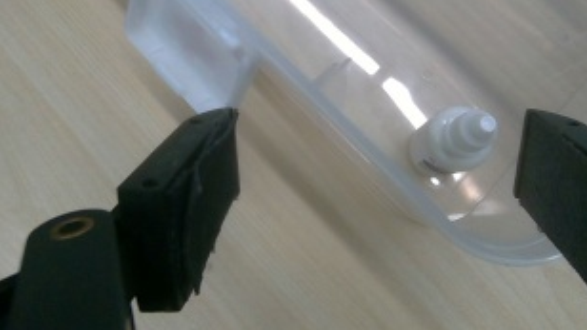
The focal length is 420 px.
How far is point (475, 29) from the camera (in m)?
0.256
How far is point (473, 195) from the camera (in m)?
0.235
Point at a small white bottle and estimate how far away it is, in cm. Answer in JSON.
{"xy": [452, 140], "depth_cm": 17.8}
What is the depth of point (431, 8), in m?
0.258
